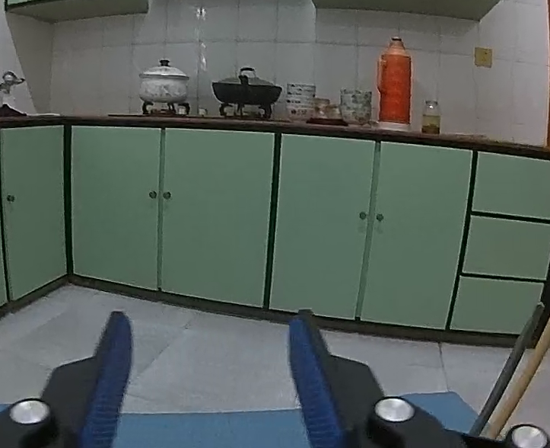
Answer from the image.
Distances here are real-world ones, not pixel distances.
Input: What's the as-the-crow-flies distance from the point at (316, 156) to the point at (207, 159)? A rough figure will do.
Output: roughly 0.4 meters
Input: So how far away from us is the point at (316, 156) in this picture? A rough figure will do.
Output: roughly 1.7 meters
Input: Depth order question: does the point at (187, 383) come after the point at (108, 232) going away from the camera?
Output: nope
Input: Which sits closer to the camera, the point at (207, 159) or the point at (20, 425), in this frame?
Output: the point at (20, 425)
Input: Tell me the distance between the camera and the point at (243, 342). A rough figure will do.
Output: roughly 1.7 meters
